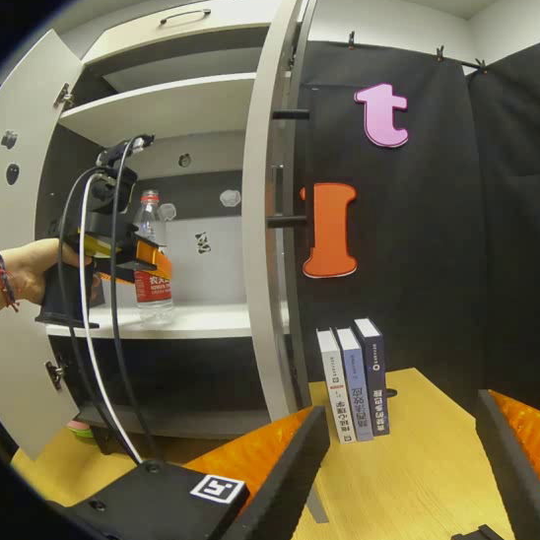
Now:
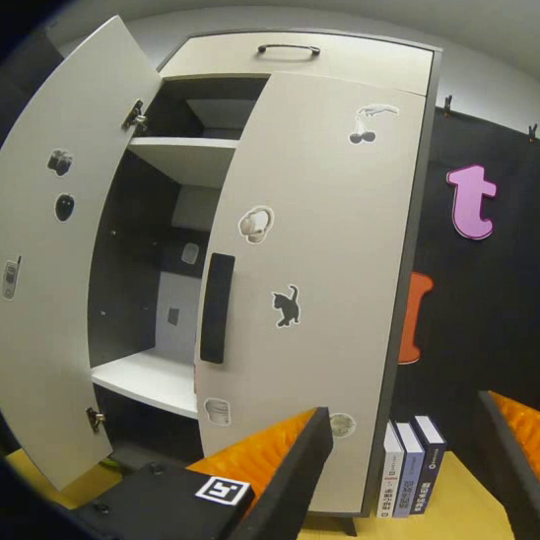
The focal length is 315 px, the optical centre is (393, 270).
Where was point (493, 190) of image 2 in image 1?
[403, 103]
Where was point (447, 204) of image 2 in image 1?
[359, 119]
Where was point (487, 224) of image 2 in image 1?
[402, 132]
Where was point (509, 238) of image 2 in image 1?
[427, 143]
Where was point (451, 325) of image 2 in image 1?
[382, 235]
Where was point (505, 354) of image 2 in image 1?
[444, 259]
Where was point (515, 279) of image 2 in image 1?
[440, 184]
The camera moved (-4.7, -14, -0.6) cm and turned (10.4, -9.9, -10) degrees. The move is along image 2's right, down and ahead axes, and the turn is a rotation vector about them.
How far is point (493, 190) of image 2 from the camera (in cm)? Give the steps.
In image 1: (403, 103)
Lens distortion: too large to triangulate
Estimated depth ≈ 109.7 cm
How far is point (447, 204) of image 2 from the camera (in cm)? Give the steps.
In image 1: (359, 119)
Lens distortion: too large to triangulate
Estimated depth ≈ 105.8 cm
